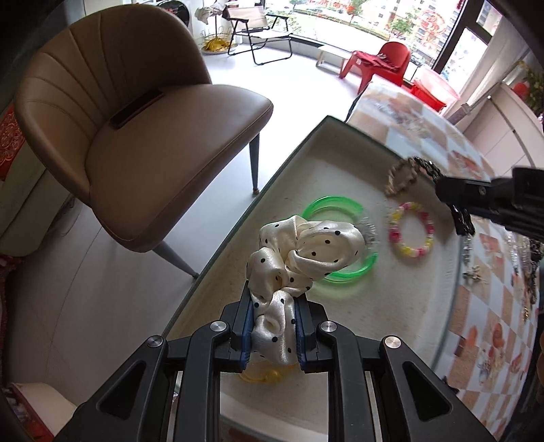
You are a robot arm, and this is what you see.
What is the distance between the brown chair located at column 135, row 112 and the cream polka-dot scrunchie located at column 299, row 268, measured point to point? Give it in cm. around 58.5 cm
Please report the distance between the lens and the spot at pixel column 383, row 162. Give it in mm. around 211 mm
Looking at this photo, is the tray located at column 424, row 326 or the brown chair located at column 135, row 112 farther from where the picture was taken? the brown chair
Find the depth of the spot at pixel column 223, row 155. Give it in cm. around 38.8 cm
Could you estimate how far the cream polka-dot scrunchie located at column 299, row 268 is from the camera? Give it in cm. around 10.0 cm
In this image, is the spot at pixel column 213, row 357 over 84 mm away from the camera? no
